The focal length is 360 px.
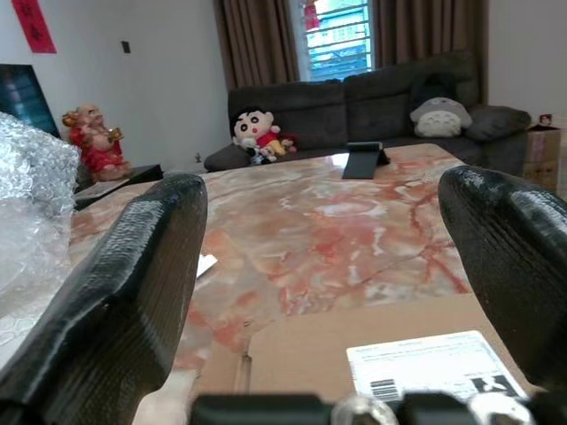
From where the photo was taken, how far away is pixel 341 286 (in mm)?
380

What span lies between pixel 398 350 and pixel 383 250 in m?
0.186

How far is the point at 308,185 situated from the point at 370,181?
12.6cm

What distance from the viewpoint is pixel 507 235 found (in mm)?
69

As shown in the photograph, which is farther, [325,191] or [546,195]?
[325,191]

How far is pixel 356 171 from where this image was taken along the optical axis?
0.731 m

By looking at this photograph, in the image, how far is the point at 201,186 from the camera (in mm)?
93

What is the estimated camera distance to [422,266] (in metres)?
0.390

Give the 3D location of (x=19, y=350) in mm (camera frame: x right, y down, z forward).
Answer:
(-39, 21, 53)

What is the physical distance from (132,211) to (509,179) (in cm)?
7.7

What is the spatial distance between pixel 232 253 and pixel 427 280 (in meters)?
0.256

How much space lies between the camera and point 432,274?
374 millimetres

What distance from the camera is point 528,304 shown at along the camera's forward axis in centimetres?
6.5

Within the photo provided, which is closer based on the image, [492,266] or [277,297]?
[492,266]

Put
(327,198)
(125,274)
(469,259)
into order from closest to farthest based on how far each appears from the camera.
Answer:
(125,274)
(469,259)
(327,198)

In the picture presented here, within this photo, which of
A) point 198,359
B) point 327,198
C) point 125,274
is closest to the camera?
point 125,274

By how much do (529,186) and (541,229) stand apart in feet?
0.041

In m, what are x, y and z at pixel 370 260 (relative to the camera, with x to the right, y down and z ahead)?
(0.105, 0.062, 0.420)

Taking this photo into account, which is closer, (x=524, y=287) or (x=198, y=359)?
(x=524, y=287)

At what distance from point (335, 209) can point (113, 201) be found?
23.29 inches

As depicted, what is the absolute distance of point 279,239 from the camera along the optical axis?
516 mm

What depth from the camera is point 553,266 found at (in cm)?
5.8

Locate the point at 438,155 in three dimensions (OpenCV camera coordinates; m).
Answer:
(0.351, -0.118, 0.791)
